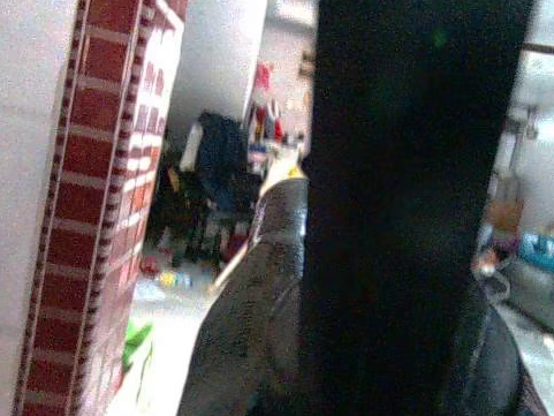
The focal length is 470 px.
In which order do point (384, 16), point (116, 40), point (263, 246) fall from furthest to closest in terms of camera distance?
point (116, 40) → point (263, 246) → point (384, 16)

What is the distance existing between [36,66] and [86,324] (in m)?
0.282

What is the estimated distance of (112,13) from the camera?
483mm

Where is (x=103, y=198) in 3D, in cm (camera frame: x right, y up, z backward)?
(-18.7, 1.0, -51.8)

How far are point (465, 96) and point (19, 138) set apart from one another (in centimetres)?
55.2

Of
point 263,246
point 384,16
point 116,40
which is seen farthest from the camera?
point 116,40

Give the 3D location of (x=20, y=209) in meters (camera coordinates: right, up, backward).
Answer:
(-0.277, -0.001, -0.525)

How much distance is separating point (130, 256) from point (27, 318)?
136 millimetres

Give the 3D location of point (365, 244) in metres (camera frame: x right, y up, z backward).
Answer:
(0.011, -0.004, -0.056)

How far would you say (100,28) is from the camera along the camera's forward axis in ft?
1.595

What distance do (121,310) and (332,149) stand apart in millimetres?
646

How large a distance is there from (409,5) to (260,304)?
0.042m

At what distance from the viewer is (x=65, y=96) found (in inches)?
19.74

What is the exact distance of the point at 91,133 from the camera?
505mm

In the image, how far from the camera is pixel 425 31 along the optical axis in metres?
0.048

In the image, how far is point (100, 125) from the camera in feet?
1.651

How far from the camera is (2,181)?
1.710ft

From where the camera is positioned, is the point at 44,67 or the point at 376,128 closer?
the point at 376,128

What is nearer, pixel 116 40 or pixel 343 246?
pixel 343 246

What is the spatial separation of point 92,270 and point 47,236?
59 mm

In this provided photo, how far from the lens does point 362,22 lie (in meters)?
0.049

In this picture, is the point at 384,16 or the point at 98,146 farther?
the point at 98,146

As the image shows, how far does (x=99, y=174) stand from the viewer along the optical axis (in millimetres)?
512
